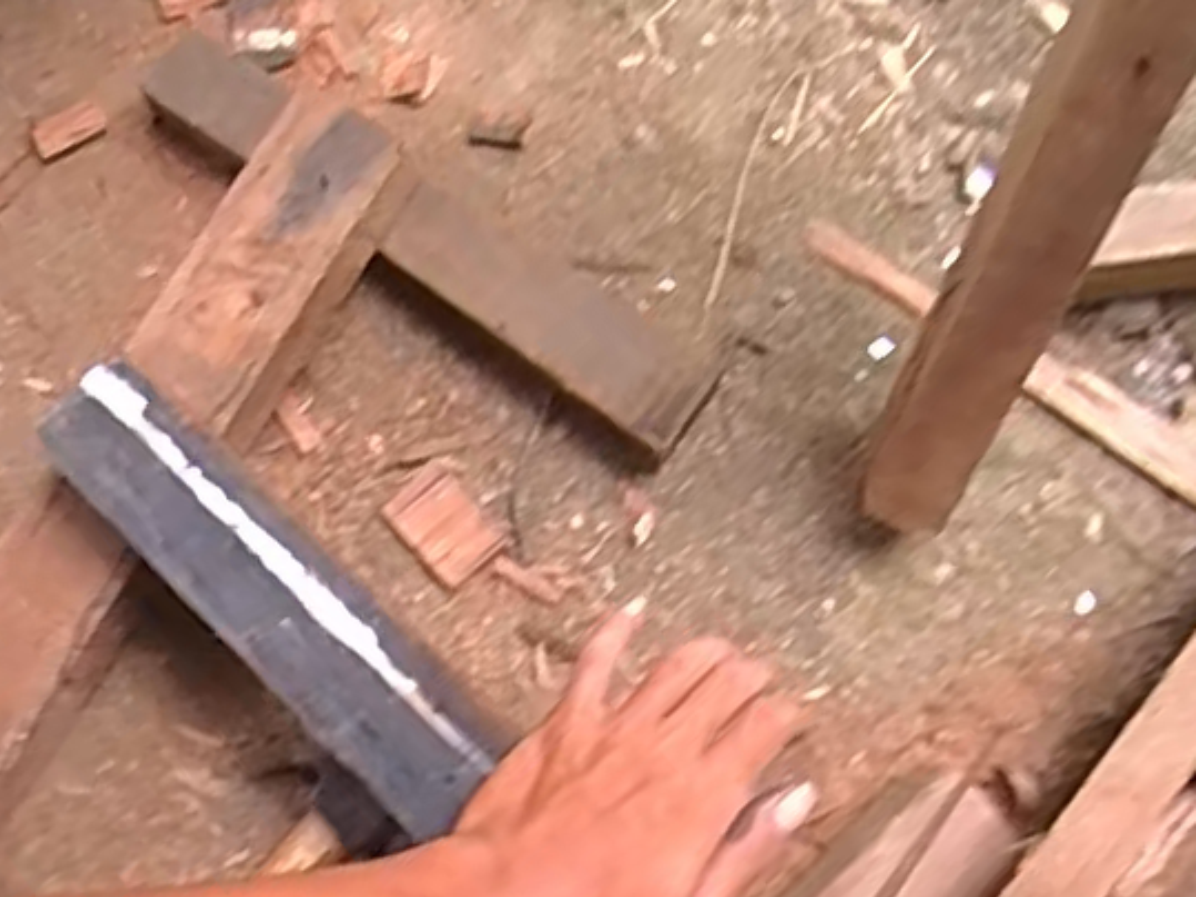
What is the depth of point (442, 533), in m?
0.626
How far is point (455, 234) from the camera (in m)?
0.631
